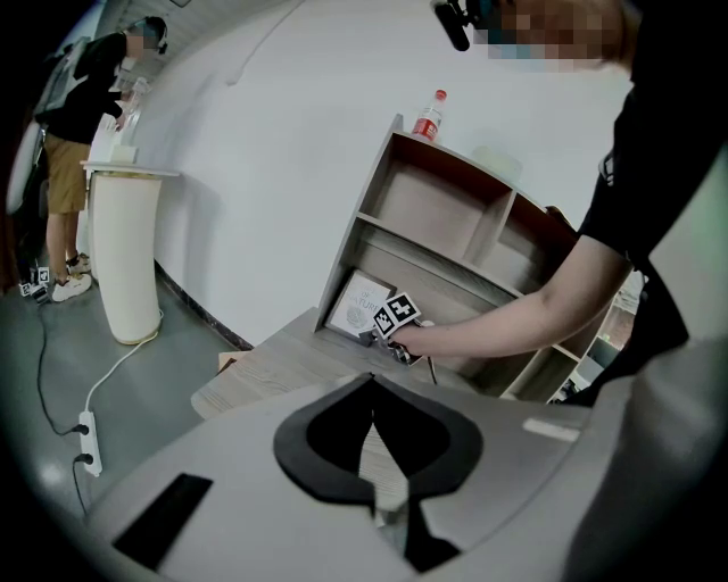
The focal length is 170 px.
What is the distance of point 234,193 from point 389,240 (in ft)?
2.228

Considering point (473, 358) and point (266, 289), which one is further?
point (266, 289)

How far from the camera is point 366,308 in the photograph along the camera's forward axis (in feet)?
1.710

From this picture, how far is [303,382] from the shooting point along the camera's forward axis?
0.321 metres

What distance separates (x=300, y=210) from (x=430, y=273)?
47.2 cm

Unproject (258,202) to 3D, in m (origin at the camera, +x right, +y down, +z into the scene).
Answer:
(-0.412, -0.333, 0.554)

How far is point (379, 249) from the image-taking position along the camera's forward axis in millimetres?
512

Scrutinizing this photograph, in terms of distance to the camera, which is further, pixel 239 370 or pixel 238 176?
pixel 238 176

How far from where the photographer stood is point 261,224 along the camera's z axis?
1.880ft

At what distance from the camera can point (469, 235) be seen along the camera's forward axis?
454 mm

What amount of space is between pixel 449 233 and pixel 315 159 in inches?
19.45

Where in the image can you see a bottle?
(429,116)

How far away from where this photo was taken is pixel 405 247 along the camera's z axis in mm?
484

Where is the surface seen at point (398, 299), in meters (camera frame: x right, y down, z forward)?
(0.072, 0.022, 0.380)

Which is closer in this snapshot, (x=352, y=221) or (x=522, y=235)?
(x=352, y=221)

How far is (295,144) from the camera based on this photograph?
47.7 cm

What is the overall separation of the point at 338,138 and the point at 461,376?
0.952 m

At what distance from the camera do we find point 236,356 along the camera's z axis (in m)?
0.655
